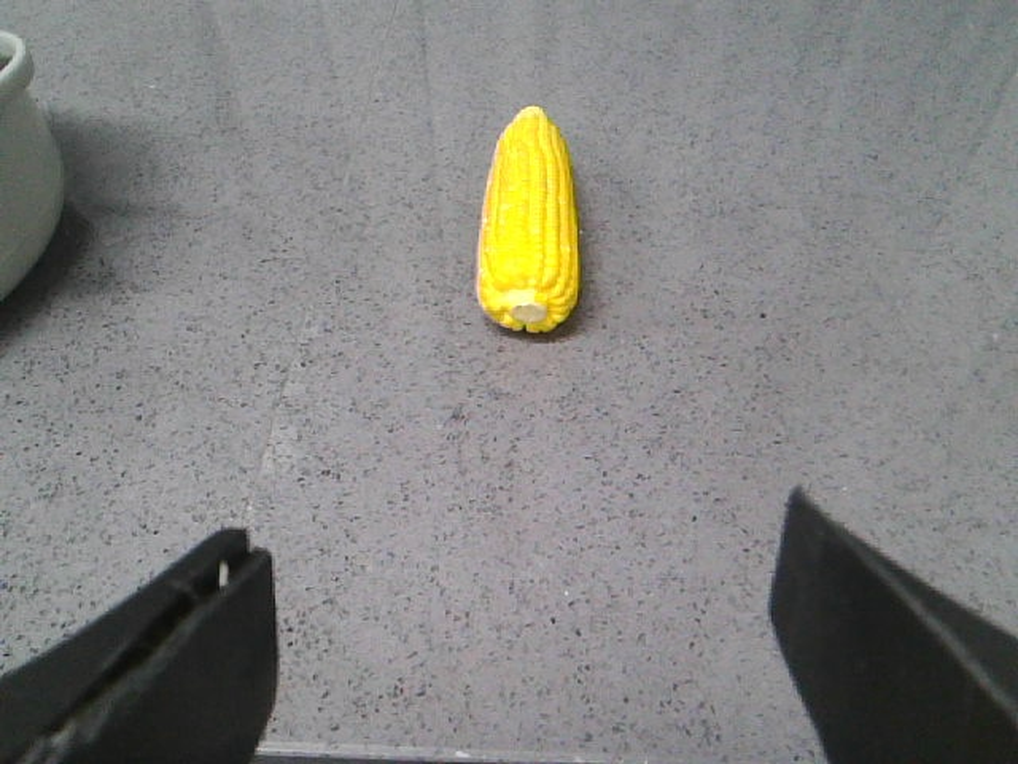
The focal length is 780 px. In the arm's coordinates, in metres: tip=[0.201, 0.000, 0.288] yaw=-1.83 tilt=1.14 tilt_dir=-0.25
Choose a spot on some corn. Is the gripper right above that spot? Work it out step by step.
Corn: pixel (528, 247)
Going straight down, the gripper lands: below the picture
Offset right in the picture ≈ 0.005 m
Offset up in the picture ≈ 0.246 m
Picture right, in the arm's axes = (cos(yaw), sin(yaw)) = (cos(-1.83), sin(-1.83)) = (-0.256, -0.967)
Picture up, in the arm's axes = (-sin(yaw), cos(yaw)) = (0.967, -0.256)
Move = offset right × picture right + offset up × picture up = 0.005 × (-0.256, -0.967) + 0.246 × (0.967, -0.256) = (0.237, -0.068) m
New position = tip + move = (0.201, 0.000) + (0.237, -0.068) = (0.438, -0.068) m
Length of the move = √(0.237² + (-0.068)²) = 0.247 m
Lined up (within 0.02 m)? 0.247 ≥ 0.02, so no
